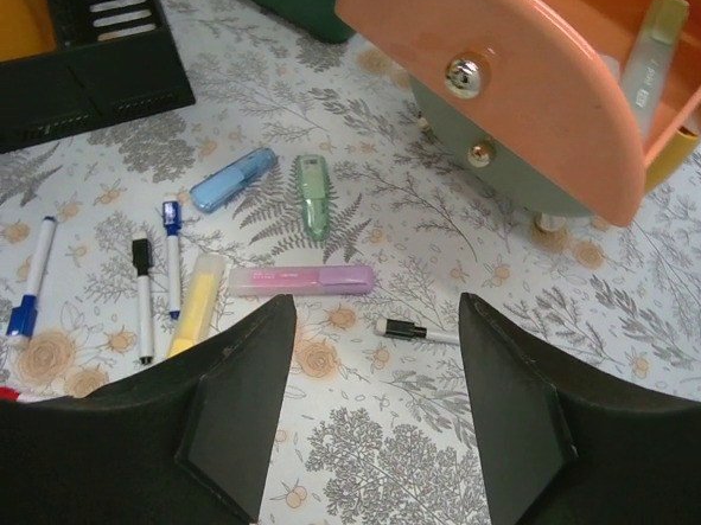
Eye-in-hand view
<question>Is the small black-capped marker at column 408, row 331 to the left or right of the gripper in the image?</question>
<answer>Right</answer>
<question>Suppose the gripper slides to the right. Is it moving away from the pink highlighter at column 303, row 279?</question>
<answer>Yes</answer>
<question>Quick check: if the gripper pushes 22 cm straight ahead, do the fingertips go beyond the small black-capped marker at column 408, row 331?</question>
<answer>Yes</answer>
